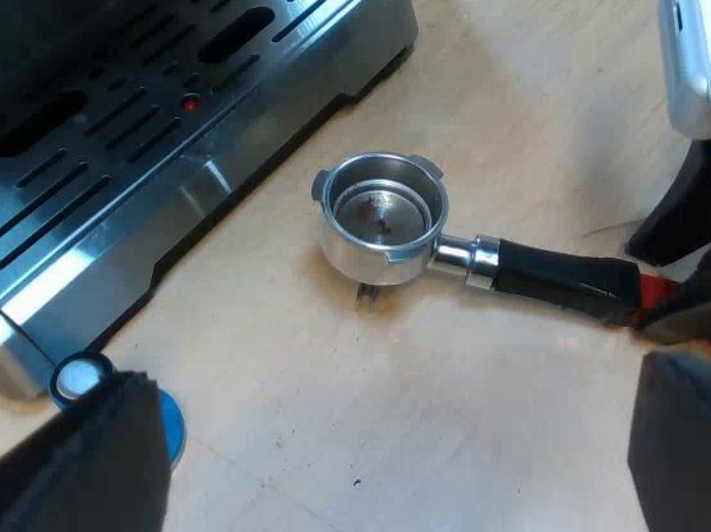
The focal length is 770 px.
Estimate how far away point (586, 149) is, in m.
0.462
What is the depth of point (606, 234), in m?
0.425
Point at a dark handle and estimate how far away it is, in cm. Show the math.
Position in the image: (600, 288)
Edge pixels: (498, 271), (640, 295)
Apparent span = √((640 - 498)² + (295 - 271)²) = 144 px
Real span ≈ 6.9 cm
Depth = focal length · real span / apparent span = 770 · 6.9 / 144 = 36.9 cm
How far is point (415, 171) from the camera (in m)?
0.374
